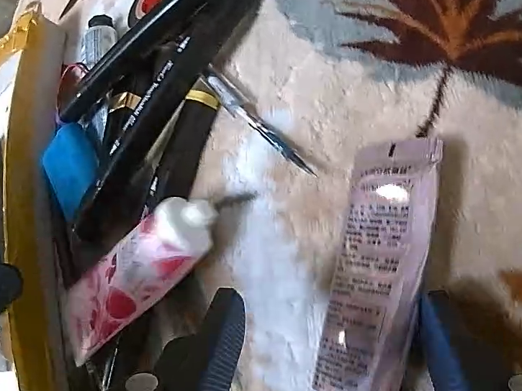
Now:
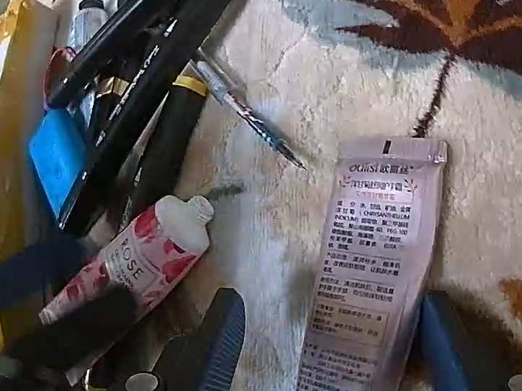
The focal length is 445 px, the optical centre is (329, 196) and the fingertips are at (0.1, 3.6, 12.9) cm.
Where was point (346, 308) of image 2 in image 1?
[351, 304]
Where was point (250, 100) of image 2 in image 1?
[262, 112]
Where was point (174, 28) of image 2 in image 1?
[187, 45]
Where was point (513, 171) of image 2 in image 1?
[506, 172]
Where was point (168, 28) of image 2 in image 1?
[180, 45]
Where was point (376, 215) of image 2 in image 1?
[381, 215]
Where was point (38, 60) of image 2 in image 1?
[47, 75]
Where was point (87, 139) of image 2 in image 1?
[100, 152]
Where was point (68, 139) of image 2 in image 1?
[81, 152]
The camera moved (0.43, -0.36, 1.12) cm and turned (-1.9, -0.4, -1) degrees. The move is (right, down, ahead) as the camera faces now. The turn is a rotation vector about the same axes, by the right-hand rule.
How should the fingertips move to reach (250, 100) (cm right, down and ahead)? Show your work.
Same point in image 1: (262, 112)
Lens distortion: small
Without the rotation = (262, 112) rotated by (1.9, 0.4, 1) degrees = (266, 96)
Shift in x = 266 - 250 = 16 px
Pixels from centre = 266 - 329 = -63 px
Depth = (focal length · move right - pixels from centre · move ahead) / shift = (445 · 0.43 - (-63) · 1.12) / 16 = (191.35 - (-70.56)) / 16 = 261.91 / 16 = 16.4 cm
Right of the camera = (x - centre x) · depth / focal length = (250 - 329) · 16.4 / 445 = -2.9 cm
Down from the camera = (y - centre y) · depth / focal length = (100 - 196) · 16.4 / 445 = -3.5 cm
Offset = (right, down, depth) - fingertips = (-2.9, -3.5, 16.4) - (0.1, 3.6, 12.9) = (-3.0, -7.1, 3.5) cm
If I closed now, would that point be between the fingertips? no
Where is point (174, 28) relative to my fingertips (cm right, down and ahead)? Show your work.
Same point in image 1: (187, 45)
Lens distortion: too large to triangulate
Depth ≈ 16.9 cm
Right of the camera ≈ -6.5 cm
Down from the camera ≈ -7.1 cm
Offset = (right, down, depth) - fingertips = (-6.5, -7.1, 16.9) - (0.1, 3.6, 12.9) = (-6.6, -10.7, 4.0) cm
If I closed now, would that point be between the fingertips? no
